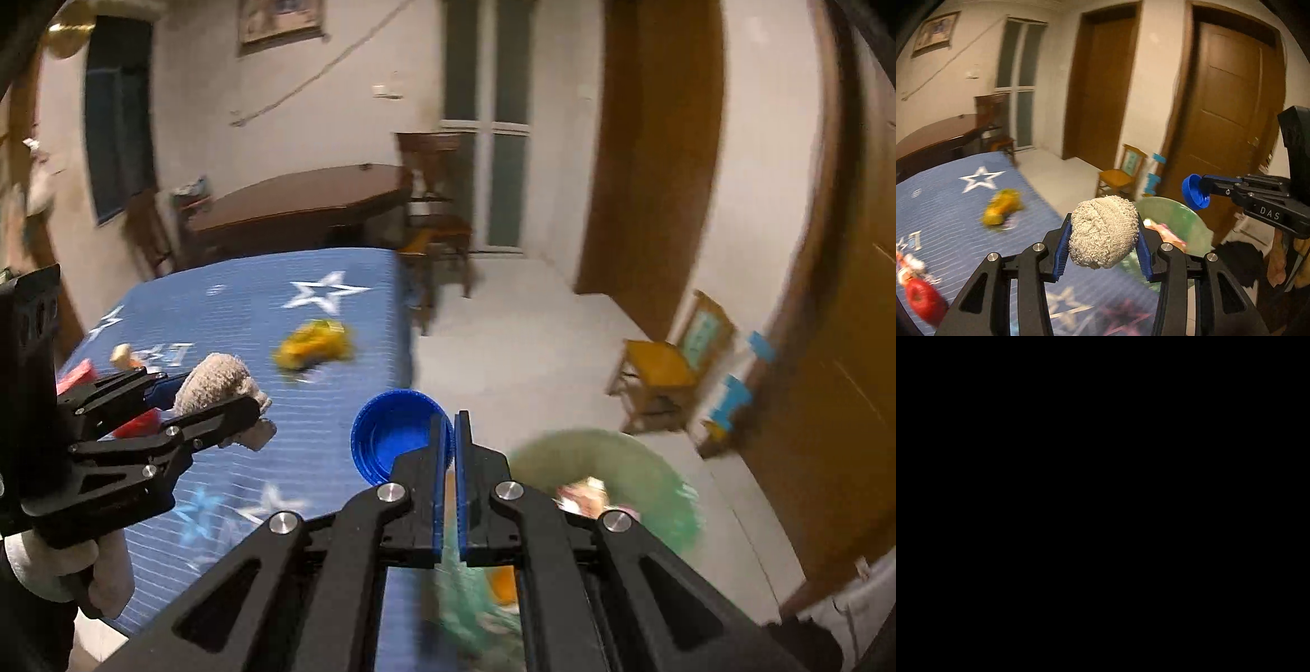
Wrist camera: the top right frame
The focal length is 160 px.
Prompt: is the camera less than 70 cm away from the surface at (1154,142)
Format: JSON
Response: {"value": false}

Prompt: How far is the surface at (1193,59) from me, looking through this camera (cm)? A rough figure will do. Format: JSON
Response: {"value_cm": 96}

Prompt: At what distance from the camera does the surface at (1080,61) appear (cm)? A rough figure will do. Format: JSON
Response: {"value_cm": 159}

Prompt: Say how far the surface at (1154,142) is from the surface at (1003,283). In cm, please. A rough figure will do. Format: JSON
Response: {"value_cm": 135}

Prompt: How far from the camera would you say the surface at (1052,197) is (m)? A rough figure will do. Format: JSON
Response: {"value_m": 1.44}

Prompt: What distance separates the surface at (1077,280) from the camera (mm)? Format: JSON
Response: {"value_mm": 194}

